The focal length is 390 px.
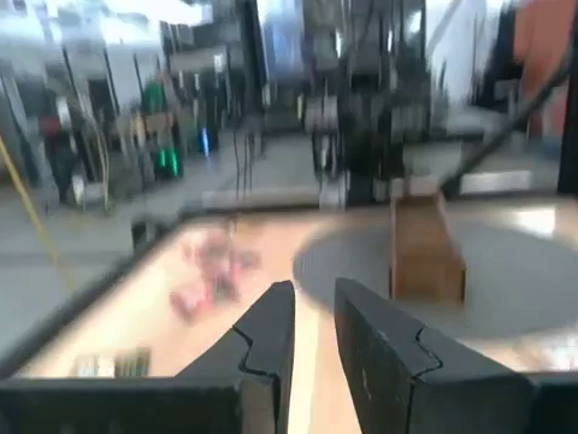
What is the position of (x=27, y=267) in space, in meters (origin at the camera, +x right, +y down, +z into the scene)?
(-2.049, 0.391, 2.945)

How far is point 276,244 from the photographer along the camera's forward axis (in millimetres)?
643

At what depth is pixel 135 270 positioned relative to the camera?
23.62 inches

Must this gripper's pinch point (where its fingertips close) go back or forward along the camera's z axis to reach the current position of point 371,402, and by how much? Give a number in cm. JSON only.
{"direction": "back", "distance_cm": 3.4}

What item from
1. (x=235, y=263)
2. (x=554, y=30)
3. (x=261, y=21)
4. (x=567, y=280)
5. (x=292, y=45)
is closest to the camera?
(x=567, y=280)

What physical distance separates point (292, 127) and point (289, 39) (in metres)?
0.333

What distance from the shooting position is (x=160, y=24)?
14.383 ft

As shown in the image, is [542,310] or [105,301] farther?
[105,301]

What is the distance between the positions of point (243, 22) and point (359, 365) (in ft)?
4.172

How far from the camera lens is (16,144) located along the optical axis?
4.172 meters

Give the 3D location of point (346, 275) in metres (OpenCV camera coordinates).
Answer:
(0.074, 0.077, 0.515)

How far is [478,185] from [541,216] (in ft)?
0.521

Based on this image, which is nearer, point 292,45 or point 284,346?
point 284,346

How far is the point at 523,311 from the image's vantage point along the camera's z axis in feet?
1.320

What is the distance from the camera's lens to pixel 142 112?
462.6 centimetres

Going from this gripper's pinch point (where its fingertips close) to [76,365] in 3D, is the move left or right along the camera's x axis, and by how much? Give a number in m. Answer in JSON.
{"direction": "left", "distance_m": 0.226}

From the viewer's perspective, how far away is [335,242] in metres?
0.621

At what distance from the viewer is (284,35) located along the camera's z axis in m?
1.334

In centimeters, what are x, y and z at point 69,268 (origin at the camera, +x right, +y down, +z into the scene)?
(-164.1, 38.2, 282.9)

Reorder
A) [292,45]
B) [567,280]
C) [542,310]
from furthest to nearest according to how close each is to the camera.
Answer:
[292,45], [567,280], [542,310]

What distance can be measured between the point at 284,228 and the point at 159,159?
14.525 feet

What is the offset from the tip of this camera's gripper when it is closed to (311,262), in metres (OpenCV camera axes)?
(0.026, 0.045, 0.457)

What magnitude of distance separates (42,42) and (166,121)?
1.540 meters

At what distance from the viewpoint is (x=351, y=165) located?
74.7cm

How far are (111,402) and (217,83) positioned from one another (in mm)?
4987

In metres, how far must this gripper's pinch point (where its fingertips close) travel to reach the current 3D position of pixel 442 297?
0.370
